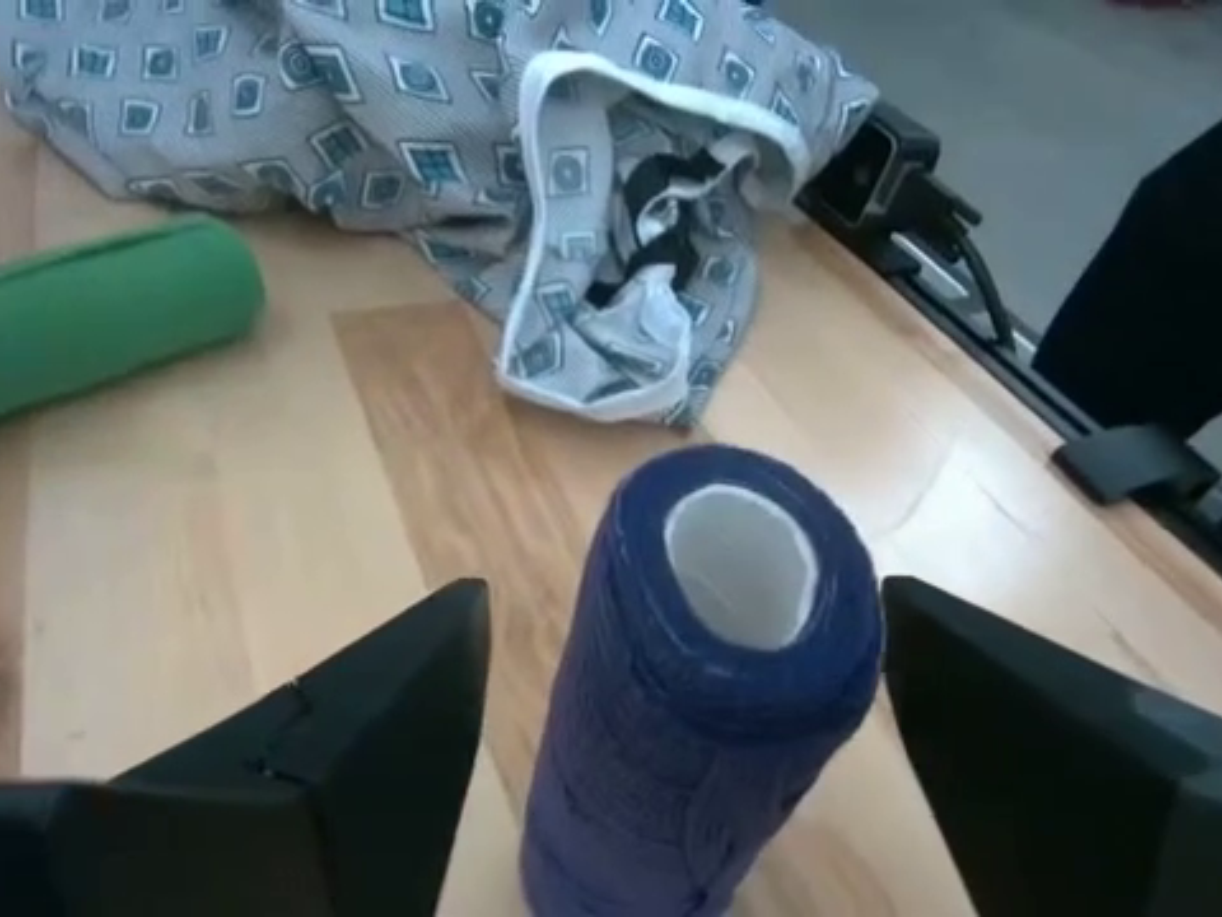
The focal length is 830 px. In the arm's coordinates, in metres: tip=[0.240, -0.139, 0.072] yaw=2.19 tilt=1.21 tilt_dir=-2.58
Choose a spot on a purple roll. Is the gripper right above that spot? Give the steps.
Purple roll: pixel (706, 676)
Where the gripper would land: (697, 610)
Gap right in the image ≈ -0.004 m
Gap up in the image ≈ -0.022 m
Image right, in the arm's axes = (cos(yaw), sin(yaw)) = (cos(2.19), sin(2.19)) = (-0.580, 0.814)
Image up, in the arm's axes = (-sin(yaw), cos(yaw)) = (-0.814, -0.580)
Move = gap right * image right + gap up * image up = -0.004 * (-0.580, 0.814) + (-0.022) * (-0.814, -0.580) = (0.020, 0.010) m
Goal = tip + move = (0.240, -0.139) + (0.020, 0.010) = (0.260, -0.129) m
Length of the move = sqrt(0.020^2 + 0.010^2) = 0.022 m
Lined up (within 0.02 m)? 0.022 >= 0.02, so no
